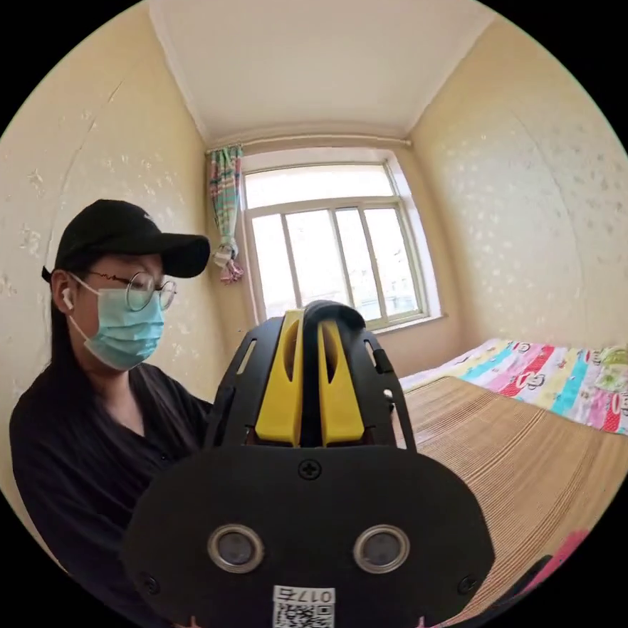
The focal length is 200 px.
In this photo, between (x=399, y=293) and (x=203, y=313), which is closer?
(x=203, y=313)

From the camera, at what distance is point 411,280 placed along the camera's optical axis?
5.866 ft

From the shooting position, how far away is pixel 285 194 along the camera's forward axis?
168.1cm

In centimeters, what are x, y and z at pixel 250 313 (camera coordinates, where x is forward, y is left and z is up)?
(151.4, 49.2, 0.4)

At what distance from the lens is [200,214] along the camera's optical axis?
1261 mm

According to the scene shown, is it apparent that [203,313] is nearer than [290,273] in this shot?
Yes

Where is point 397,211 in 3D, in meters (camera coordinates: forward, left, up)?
(1.763, -0.843, 1.032)

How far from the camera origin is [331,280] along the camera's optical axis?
1719mm

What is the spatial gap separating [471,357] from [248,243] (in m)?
1.936

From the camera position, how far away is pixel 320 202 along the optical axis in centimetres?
170.0

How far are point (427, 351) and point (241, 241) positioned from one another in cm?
179.8

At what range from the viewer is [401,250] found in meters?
1.780

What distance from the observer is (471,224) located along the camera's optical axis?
126.3cm

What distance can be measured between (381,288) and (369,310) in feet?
0.750

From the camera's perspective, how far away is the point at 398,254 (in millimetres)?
1776

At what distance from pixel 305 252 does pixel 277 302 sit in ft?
1.639

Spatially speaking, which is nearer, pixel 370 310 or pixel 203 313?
pixel 203 313

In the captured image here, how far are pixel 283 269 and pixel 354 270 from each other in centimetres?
62.6

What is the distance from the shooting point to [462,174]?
1159 millimetres

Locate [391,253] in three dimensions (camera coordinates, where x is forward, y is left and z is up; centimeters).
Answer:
(177.0, -74.1, 57.7)

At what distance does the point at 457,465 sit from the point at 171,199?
5.677ft
